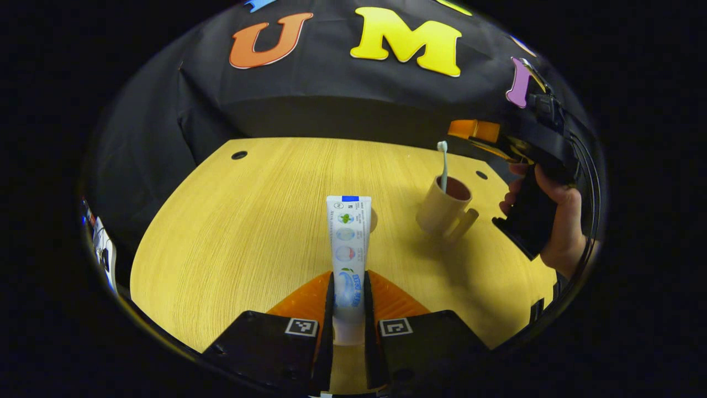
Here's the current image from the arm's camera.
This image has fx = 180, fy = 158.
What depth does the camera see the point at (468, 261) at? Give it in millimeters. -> Looks like 254 mm.
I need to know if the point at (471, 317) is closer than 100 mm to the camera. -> No.
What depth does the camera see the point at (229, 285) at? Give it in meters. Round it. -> About 0.19 m.
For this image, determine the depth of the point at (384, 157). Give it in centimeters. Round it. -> Roughly 48 cm.
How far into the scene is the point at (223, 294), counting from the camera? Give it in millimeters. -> 172 mm, roughly.
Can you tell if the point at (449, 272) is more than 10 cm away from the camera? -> Yes.
